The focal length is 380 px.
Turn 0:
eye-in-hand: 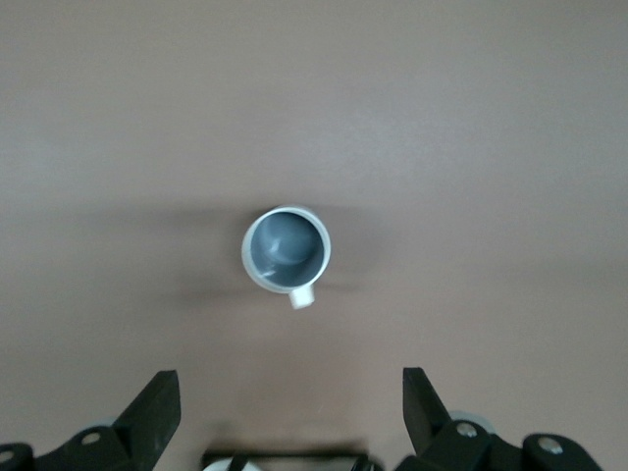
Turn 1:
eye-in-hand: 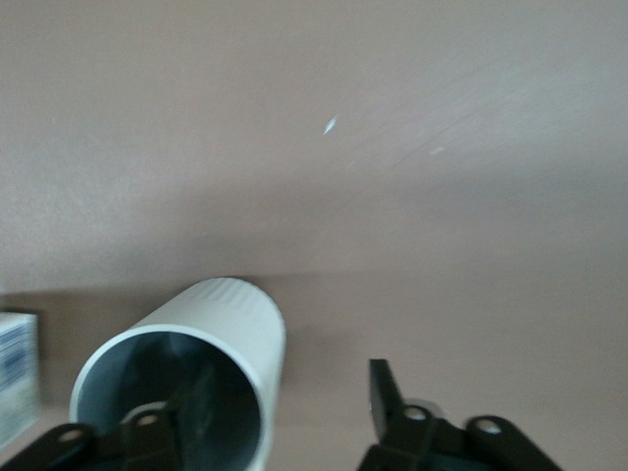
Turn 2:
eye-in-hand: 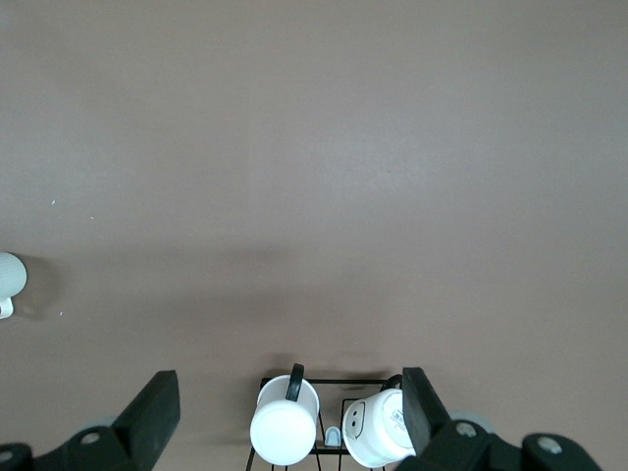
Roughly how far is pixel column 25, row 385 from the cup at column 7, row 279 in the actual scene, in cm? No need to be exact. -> 20 centimetres
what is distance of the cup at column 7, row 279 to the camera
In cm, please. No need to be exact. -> 58 centimetres
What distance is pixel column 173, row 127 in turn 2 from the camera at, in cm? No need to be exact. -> 59 centimetres
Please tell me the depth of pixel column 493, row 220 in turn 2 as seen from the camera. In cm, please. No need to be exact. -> 61 centimetres
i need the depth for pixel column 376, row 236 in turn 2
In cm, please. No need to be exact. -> 61 centimetres
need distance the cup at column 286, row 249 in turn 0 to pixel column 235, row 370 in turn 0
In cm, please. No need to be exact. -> 18 centimetres
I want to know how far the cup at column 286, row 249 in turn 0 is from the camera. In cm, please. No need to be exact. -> 46 centimetres
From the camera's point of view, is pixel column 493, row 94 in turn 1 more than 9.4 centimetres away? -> Yep
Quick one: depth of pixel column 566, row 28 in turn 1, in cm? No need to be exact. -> 21 centimetres
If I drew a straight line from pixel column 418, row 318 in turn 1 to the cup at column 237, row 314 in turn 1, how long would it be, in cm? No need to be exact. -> 12 centimetres
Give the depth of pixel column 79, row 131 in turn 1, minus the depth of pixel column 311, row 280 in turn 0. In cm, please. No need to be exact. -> -15 centimetres
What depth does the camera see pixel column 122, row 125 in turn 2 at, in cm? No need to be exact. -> 59 centimetres
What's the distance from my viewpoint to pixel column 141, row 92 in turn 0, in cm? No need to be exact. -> 43 centimetres
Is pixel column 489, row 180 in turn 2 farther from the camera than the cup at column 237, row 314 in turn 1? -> Yep
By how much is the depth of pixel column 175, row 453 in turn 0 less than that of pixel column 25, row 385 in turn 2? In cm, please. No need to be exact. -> 13 centimetres
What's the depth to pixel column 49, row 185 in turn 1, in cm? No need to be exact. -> 23 centimetres
